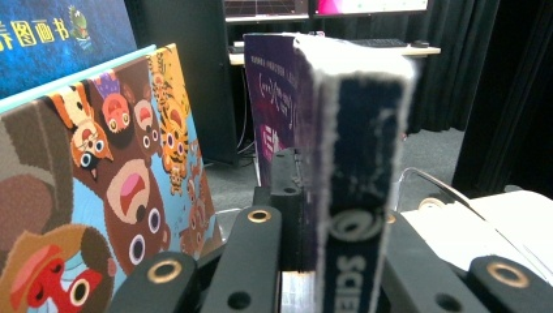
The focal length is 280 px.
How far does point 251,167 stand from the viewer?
1.914m

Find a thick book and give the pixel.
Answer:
(351,150)

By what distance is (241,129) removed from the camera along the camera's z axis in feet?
6.172
